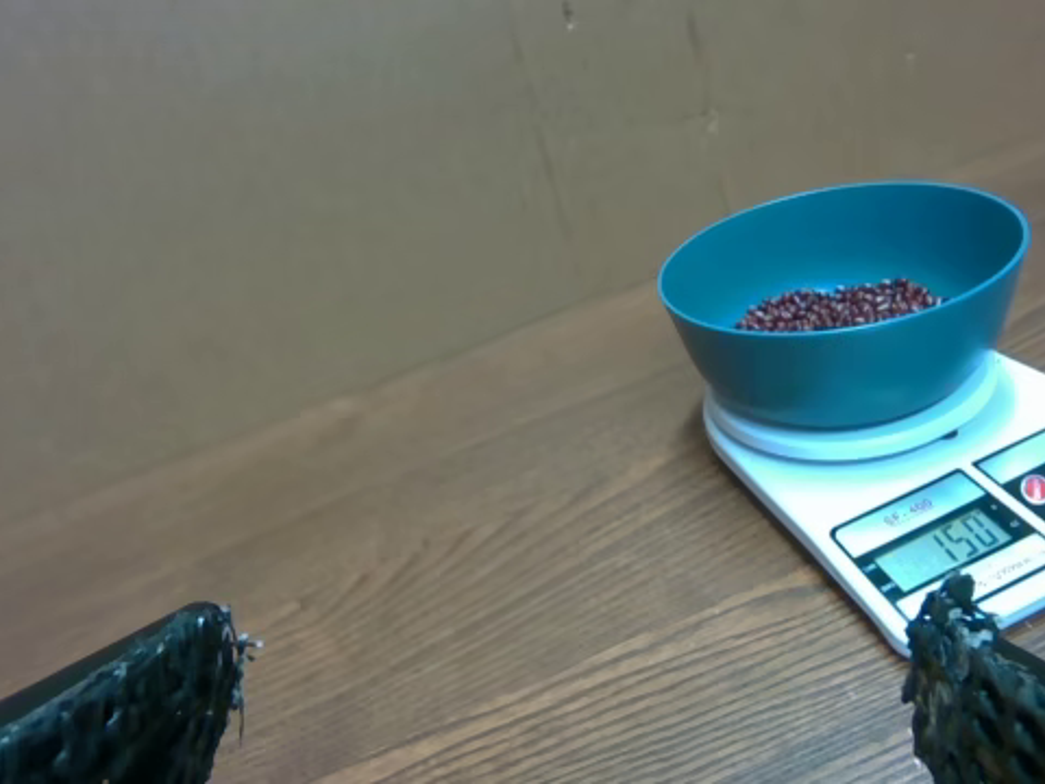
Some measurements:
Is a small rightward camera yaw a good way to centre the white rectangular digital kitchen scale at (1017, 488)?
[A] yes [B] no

[A]

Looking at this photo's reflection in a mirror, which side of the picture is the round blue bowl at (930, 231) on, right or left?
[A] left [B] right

[A]

